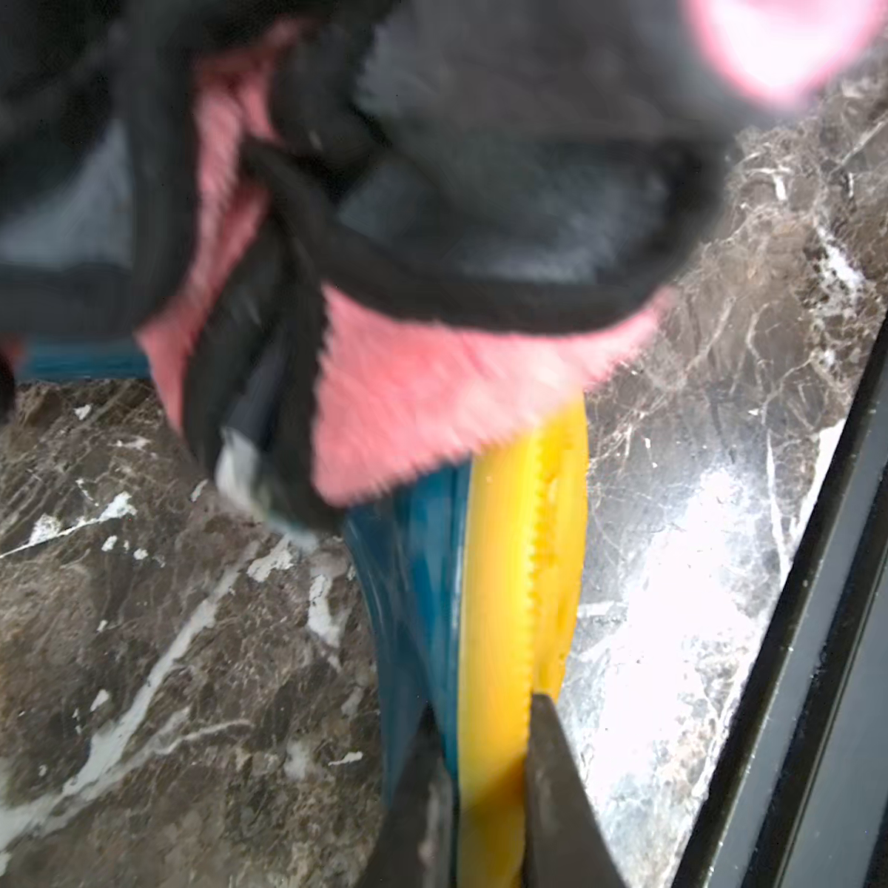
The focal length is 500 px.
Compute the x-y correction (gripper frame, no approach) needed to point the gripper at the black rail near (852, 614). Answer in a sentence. It's 115 millimeters right and 26 millimeters down in the gripper's frame.
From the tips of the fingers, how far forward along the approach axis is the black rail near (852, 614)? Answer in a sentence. Only counting the approach direction, the black rail near (852, 614) is forward of the fingertip plane by 52 millimeters.
